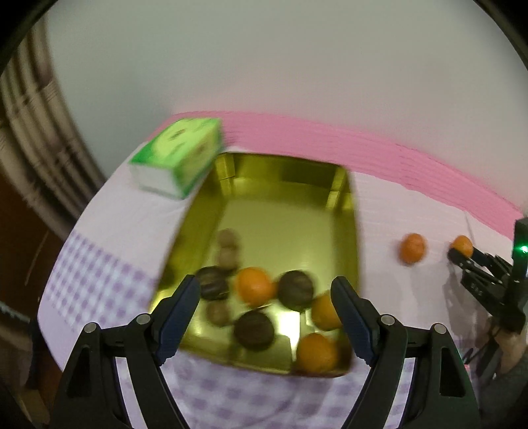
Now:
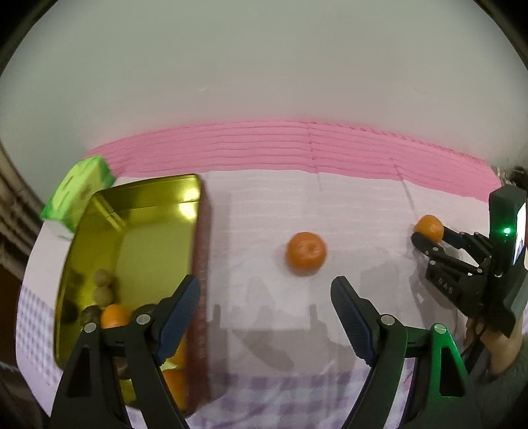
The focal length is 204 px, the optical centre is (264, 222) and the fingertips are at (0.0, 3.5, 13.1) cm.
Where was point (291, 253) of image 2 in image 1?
[405, 247]
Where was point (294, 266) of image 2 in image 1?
[405, 257]
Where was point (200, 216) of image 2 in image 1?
[351, 205]
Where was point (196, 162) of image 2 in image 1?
[314, 154]
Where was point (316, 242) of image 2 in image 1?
[421, 242]
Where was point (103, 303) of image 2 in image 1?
[229, 265]
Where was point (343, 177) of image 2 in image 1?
[426, 197]
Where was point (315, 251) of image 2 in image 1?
[421, 249]
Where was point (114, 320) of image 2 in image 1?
[256, 282]
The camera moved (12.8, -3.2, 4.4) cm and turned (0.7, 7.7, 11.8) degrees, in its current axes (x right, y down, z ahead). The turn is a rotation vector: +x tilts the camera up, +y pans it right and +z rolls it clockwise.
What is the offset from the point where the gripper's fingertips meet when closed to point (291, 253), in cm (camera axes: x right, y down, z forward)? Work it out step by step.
Match in image 1: (405, 247)
Lens distortion: too large to triangulate
Depth by eye ≈ 18.9 cm
Right of the camera = (x - centre x) · depth / focal length = (291 - 264) · 18.9 / 204 = 2.5 cm
Down from the camera = (y - centre y) · depth / focal length = (253 - 222) · 18.9 / 204 = 2.9 cm
From the fingertips = (right, down, depth) - fingertips = (2.5, 2.9, 18.9) - (0.0, 3.5, 13.1) = (2.5, -0.6, 5.8) cm
Would the fingertips close on that exact spot? no
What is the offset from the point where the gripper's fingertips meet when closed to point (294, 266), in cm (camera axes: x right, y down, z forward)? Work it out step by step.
Match in image 1: (405, 257)
Lens distortion: too large to triangulate
Depth by eye ≈ 19.1 cm
Right of the camera = (x - centre x) · depth / focal length = (294 - 264) · 19.1 / 204 = 2.8 cm
Down from the camera = (y - centre y) · depth / focal length = (266 - 222) · 19.1 / 204 = 4.1 cm
From the fingertips = (right, down, depth) - fingertips = (2.8, 4.1, 19.1) - (0.0, 3.5, 13.1) = (2.8, 0.6, 6.0) cm
Would the fingertips close on that exact spot? no
